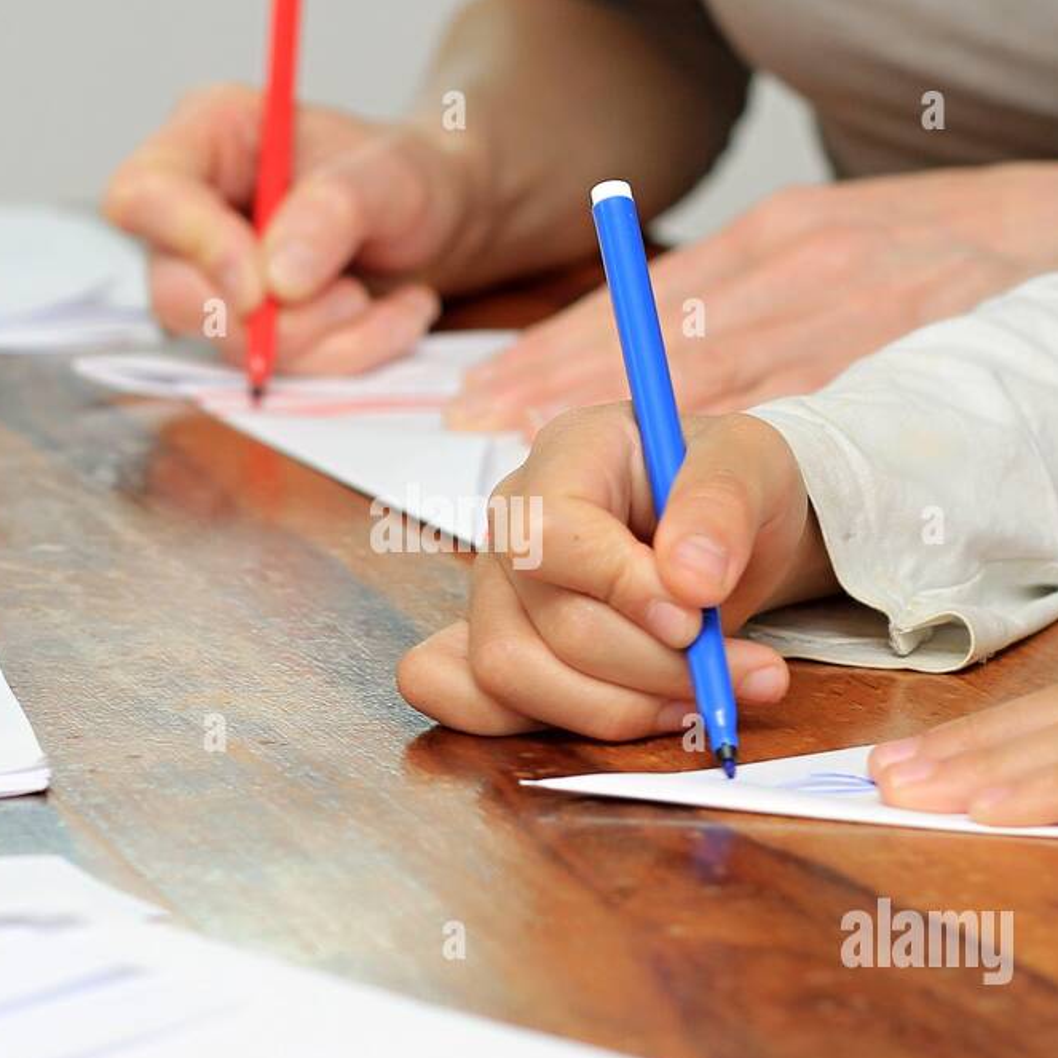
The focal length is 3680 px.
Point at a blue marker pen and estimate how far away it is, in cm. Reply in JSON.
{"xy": [661, 434], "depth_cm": 83.8}
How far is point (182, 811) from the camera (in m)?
0.797
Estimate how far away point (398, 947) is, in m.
0.740
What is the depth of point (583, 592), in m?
0.827
